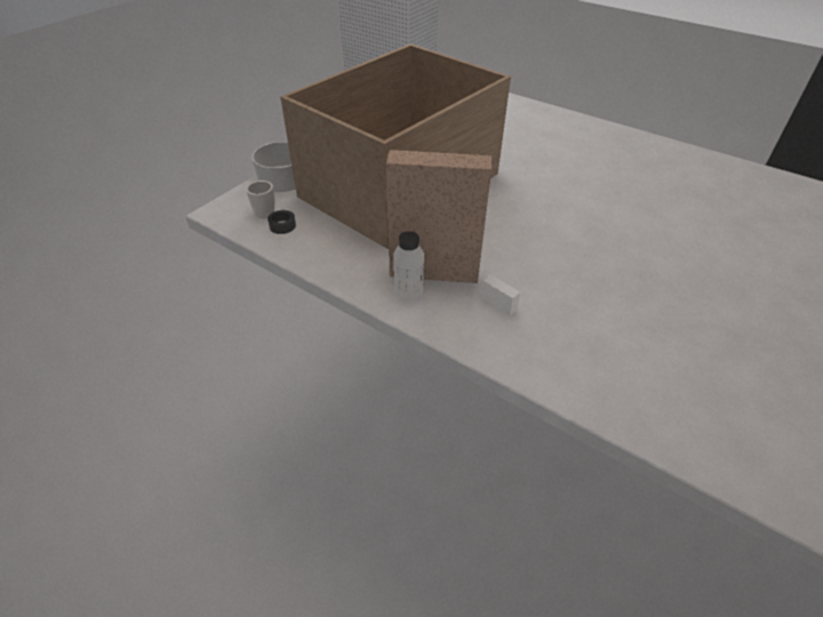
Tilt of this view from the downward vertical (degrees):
45
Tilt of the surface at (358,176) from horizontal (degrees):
90
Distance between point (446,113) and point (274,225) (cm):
34.8
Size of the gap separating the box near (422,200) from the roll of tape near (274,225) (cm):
19.9
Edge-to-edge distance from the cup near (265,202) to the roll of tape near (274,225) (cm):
1.1
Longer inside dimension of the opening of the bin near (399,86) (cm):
31.4
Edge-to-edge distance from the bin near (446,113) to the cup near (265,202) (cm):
5.1
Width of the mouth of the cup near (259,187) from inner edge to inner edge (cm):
4.1
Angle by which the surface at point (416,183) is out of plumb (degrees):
0
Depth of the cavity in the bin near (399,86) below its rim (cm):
19.0
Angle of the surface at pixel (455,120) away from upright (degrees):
0
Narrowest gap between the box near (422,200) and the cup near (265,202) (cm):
25.4
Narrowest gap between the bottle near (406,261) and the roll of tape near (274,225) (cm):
23.6
